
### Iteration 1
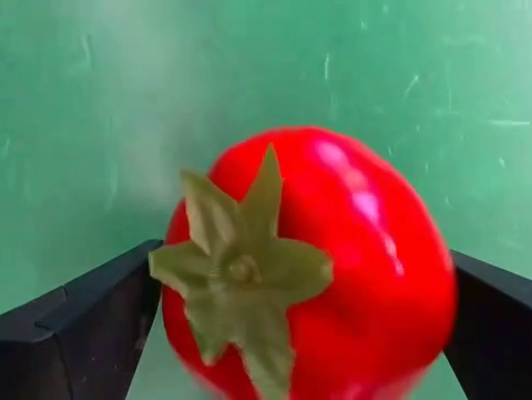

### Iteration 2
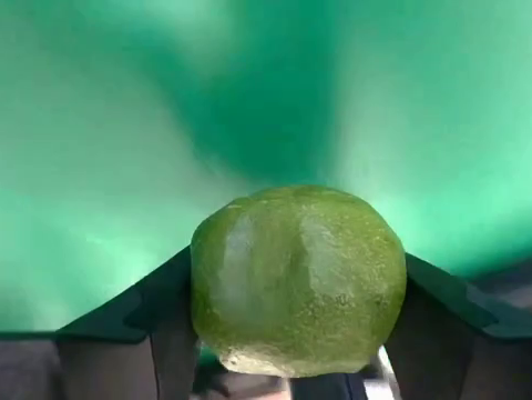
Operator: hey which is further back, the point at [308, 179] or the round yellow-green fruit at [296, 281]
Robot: point at [308, 179]
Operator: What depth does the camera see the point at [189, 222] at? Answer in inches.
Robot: 5.1
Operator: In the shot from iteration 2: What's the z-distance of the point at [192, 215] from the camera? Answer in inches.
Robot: 5.0
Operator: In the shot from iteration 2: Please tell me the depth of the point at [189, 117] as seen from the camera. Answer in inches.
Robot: 3.9
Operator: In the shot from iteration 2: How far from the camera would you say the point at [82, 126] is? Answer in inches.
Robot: 3.8
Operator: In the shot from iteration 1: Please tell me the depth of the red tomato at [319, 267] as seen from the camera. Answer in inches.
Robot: 2.6
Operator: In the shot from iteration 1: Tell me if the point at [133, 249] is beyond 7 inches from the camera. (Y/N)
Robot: N.
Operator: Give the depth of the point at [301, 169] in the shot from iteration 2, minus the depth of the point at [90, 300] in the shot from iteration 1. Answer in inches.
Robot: 1.9
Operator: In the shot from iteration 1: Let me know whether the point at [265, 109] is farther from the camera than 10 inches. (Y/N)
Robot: N.
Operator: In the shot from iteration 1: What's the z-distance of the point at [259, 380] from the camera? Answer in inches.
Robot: 2.7
